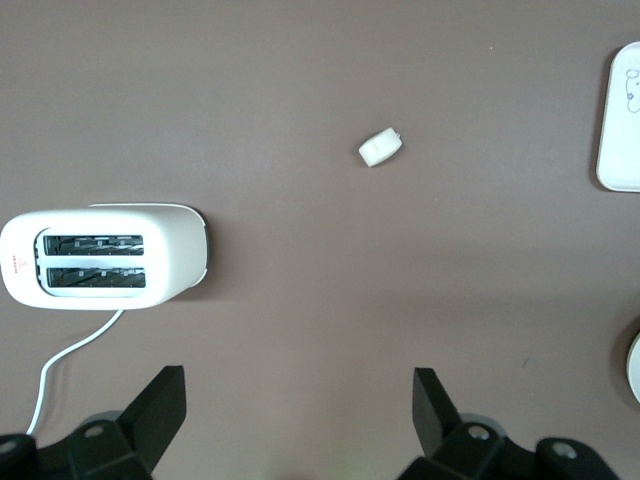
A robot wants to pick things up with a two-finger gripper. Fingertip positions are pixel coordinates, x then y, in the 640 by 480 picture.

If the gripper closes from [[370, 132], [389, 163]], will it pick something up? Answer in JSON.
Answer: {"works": true}

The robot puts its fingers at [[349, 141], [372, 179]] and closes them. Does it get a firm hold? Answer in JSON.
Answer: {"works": false, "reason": "slips"}

